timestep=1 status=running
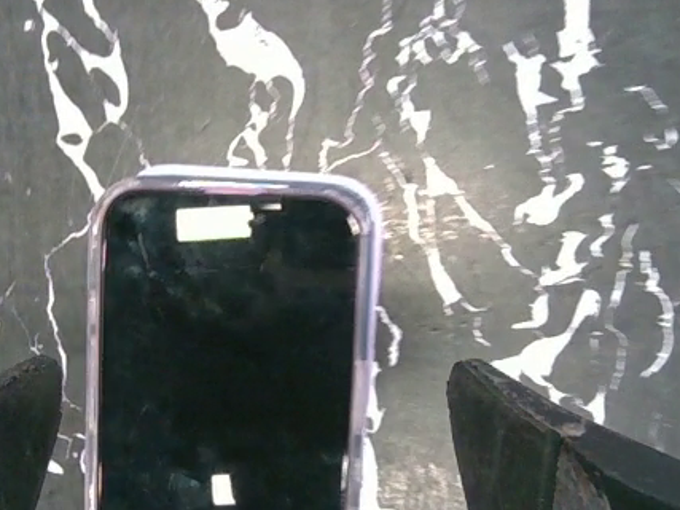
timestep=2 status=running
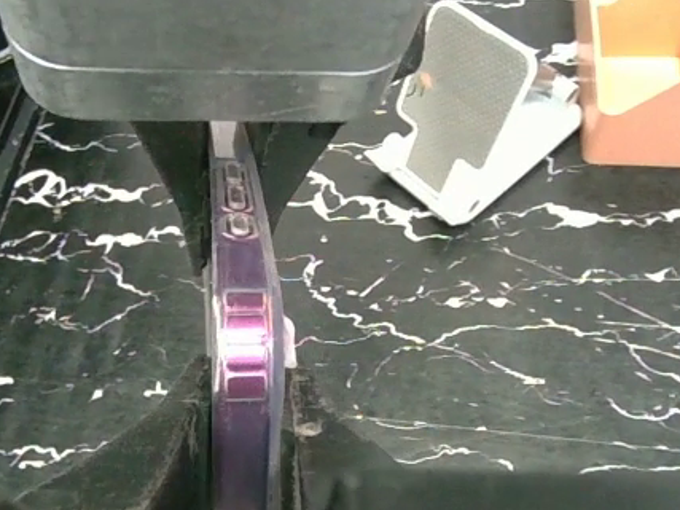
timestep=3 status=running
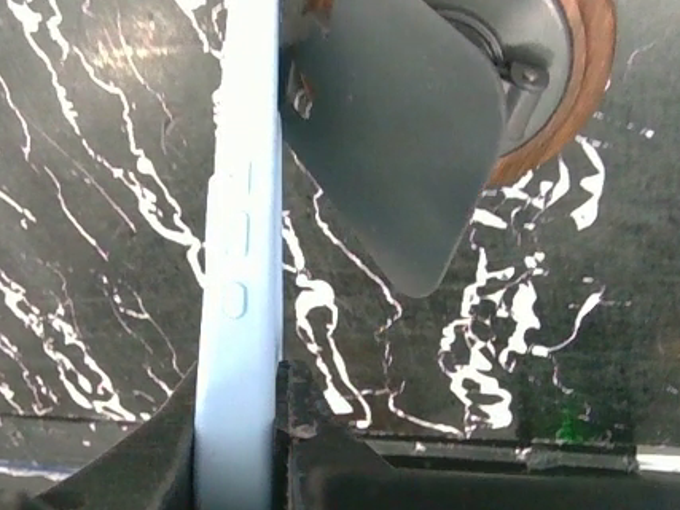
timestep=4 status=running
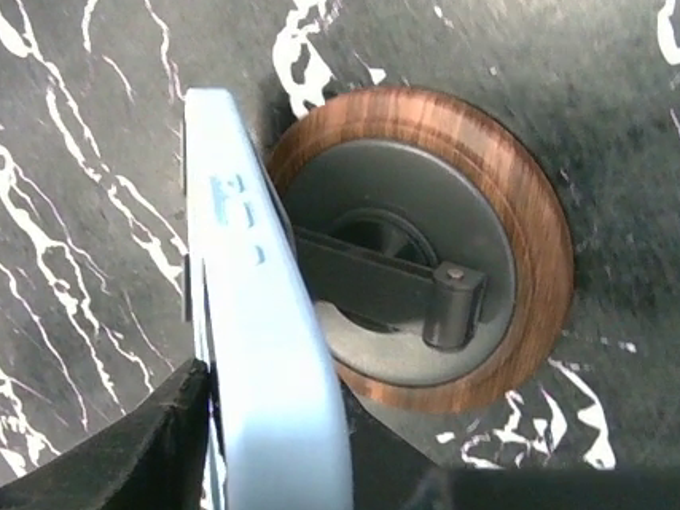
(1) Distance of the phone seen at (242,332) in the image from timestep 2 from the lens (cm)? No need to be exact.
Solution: That's 10 cm.
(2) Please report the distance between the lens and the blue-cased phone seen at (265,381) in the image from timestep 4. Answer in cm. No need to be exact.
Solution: Roughly 8 cm from the viewpoint.
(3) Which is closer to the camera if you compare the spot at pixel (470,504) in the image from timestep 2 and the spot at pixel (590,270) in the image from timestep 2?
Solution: The spot at pixel (470,504) in the image from timestep 2 is closer to the camera.
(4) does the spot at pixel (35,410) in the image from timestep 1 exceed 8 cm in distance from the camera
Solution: yes
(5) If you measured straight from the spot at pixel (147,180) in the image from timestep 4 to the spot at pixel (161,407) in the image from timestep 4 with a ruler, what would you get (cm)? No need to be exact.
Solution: About 14 cm, straight-line.
